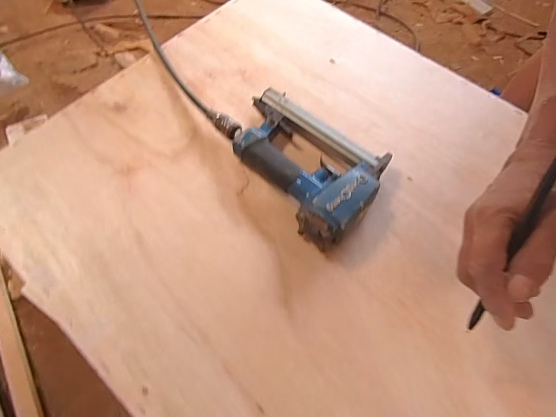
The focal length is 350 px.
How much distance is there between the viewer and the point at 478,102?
1.613 ft

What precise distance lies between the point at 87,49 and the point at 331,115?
2.959ft

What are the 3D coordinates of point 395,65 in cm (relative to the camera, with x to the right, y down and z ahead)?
(17.3, -21.1, 52.0)

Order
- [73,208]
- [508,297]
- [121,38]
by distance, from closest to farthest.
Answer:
[508,297], [73,208], [121,38]

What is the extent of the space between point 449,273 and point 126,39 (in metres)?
1.147

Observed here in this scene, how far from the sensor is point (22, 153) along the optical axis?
1.440 feet

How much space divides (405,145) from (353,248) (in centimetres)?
16.1

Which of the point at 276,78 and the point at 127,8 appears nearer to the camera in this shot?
the point at 276,78

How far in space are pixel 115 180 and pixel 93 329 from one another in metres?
0.171

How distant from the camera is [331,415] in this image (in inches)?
12.45

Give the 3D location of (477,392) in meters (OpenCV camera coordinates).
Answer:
(0.184, 0.170, 0.326)

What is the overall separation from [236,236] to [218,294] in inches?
2.65

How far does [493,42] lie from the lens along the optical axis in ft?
3.537

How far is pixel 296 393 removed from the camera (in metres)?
0.324

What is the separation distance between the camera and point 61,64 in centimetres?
100.4

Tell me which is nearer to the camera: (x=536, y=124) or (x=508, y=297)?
(x=508, y=297)

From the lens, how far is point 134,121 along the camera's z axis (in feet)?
1.521

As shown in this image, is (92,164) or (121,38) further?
(121,38)

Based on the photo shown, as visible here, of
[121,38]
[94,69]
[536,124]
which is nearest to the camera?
[536,124]

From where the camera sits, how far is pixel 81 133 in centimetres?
45.5

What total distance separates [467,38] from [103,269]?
1200mm

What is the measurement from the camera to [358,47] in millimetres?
538

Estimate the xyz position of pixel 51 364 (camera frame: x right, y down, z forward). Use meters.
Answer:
(-0.431, 0.296, 0.669)
